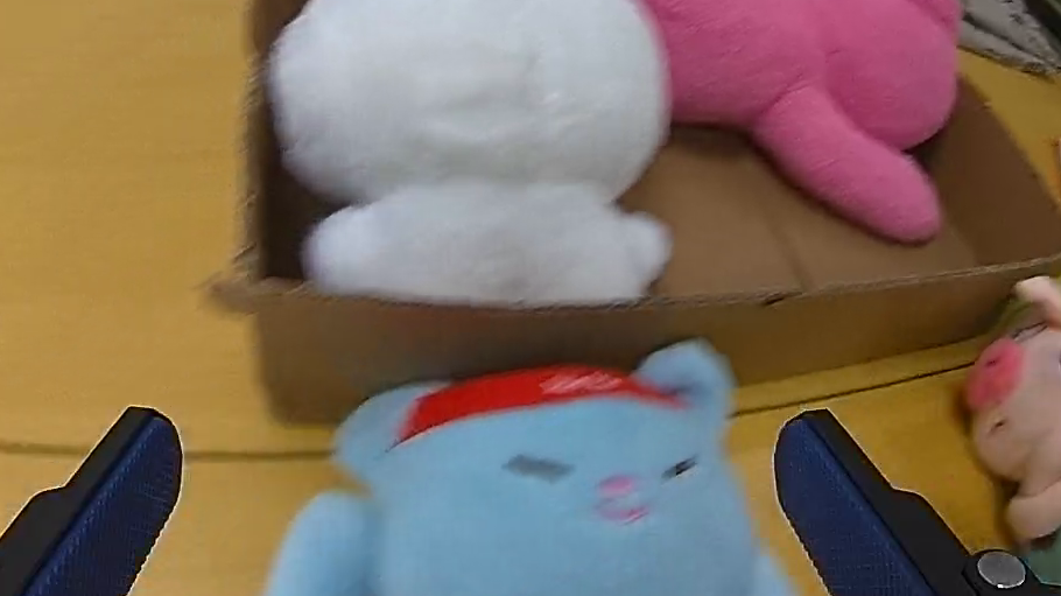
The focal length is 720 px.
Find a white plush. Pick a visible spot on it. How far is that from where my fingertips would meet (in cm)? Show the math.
Where the fingertips would meet: at (479, 388), depth ≈ 13.1 cm
White plush: at (466, 86), depth ≈ 24.4 cm
Ahead = object depth − fingertip depth = 24.4 − 13.1 = 11.3 cm
Right of the fingertips ≈ -0.5 cm
Down from the fingertips ≈ -7.3 cm
Straight-line distance = √(ahead² + right² + down²) = √(11.3² + (-0.5)² + (-7.3)²) = 13.5 cm
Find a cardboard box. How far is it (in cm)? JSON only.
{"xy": [791, 292], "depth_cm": 25.2}
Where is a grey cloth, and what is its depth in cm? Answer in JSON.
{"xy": [998, 22], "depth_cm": 68.3}
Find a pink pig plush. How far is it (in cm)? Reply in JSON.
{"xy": [829, 65], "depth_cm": 38.3}
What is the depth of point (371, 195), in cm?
26.3
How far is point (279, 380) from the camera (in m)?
0.24
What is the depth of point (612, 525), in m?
0.16
